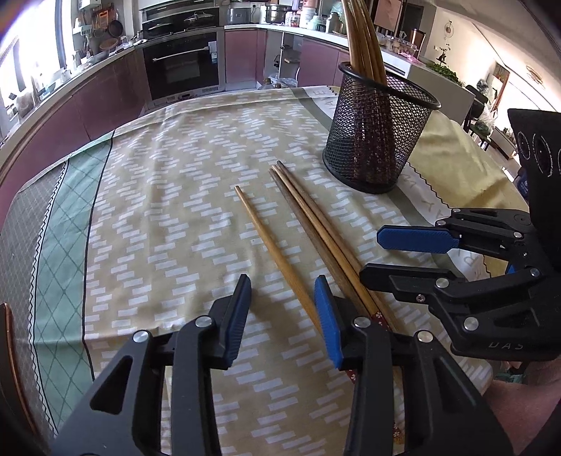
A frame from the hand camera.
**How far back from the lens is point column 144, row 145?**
20 centimeters

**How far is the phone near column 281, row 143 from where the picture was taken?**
I don't see the phone anywhere in the frame.

